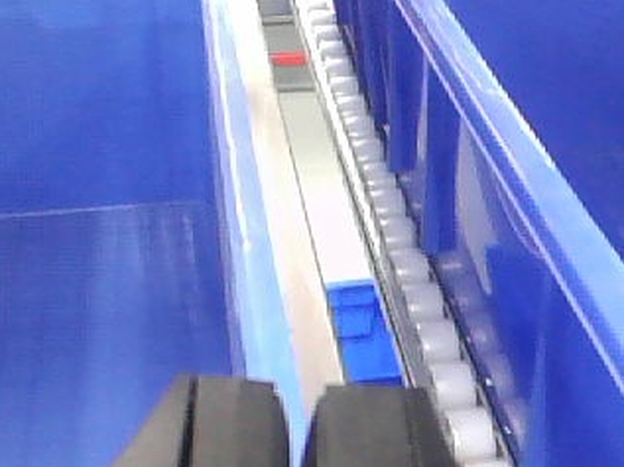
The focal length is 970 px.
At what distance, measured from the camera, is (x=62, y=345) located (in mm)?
532

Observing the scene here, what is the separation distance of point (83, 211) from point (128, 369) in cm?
15.7

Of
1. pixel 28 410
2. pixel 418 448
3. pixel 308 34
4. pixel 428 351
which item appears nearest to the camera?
pixel 418 448

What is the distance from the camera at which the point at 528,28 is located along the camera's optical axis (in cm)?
66.2

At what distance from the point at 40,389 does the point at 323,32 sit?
1.724 ft

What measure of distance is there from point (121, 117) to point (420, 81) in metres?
0.186

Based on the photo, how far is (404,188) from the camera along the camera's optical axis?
673 mm

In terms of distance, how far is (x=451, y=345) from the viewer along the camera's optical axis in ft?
1.826

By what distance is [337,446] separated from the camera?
106mm

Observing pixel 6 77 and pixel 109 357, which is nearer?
pixel 109 357

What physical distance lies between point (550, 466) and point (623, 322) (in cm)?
13.0

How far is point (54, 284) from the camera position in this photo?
1.882 ft

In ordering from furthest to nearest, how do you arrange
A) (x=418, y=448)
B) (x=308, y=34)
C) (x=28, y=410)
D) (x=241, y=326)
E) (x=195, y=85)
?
1. (x=308, y=34)
2. (x=195, y=85)
3. (x=28, y=410)
4. (x=241, y=326)
5. (x=418, y=448)

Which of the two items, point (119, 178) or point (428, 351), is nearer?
point (428, 351)

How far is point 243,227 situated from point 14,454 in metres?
0.195

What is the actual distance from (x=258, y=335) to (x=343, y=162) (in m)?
0.449

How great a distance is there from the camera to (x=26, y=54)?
0.577 m

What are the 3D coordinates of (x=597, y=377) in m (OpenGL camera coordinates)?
(0.100, -0.051, -0.347)

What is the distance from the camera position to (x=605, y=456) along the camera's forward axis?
1.170 feet

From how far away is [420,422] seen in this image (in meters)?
0.111

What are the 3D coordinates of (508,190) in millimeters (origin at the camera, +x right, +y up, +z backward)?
(80, 18, -401)

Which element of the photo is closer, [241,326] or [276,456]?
[276,456]

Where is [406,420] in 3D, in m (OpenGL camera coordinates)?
(0.011, -0.021, -0.111)
